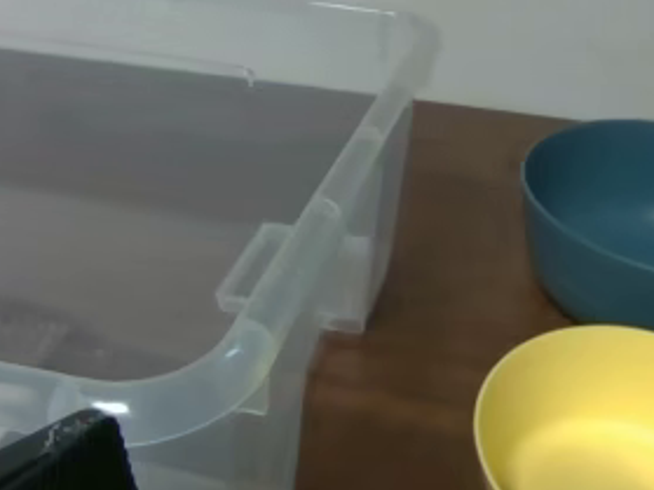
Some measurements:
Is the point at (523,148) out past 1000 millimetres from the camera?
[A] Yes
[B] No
[B] No
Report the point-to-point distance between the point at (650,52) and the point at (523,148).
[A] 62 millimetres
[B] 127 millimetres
[B] 127 millimetres
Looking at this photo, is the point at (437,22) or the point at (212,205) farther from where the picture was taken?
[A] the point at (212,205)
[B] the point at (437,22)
[B] the point at (437,22)
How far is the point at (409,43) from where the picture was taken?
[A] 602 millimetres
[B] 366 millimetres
[B] 366 millimetres
